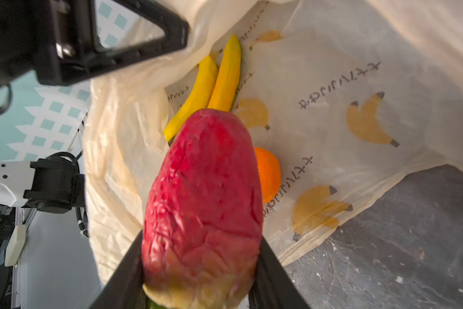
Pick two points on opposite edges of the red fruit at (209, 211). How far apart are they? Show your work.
Physical size ≈ 4.2 cm
Edges: (148, 202), (262, 219)
Apparent size = √((262 - 148)² + (219 - 202)²) = 115 px
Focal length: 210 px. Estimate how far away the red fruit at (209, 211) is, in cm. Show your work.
Depth = focal length × physical size / apparent size = 210 × 4.2 / 115 = 7.7 cm
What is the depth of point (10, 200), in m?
0.336
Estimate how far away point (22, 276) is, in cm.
65.8
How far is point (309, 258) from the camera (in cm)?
20.9
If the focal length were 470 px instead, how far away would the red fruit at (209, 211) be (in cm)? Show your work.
Depth = focal length × physical size / apparent size = 470 × 4.2 / 115 = 17.2 cm
